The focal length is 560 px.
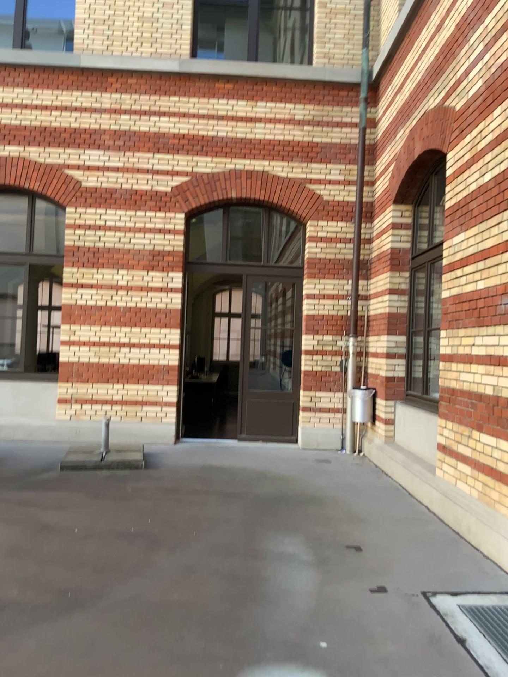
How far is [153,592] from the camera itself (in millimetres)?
3117

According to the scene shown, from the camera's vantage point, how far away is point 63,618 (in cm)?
279

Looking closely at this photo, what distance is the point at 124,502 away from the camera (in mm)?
4746

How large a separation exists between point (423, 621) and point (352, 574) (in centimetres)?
64

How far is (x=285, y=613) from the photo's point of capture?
2.91 metres

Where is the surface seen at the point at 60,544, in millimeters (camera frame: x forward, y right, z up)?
(3756, -1299, -1393)

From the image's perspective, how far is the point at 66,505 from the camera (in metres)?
4.59

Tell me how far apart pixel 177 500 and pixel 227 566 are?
147cm

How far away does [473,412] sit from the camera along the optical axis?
13.9 ft

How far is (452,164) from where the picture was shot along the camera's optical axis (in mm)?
4660

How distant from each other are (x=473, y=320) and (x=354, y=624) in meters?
2.47

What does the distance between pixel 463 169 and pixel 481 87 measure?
0.61 m

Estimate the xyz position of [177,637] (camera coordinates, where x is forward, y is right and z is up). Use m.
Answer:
(2.65, -0.37, -1.42)

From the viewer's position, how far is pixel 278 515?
454cm

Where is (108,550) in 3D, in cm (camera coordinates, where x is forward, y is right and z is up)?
(370, -97, -141)

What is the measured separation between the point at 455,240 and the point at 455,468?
1861mm

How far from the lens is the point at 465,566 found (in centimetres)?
353
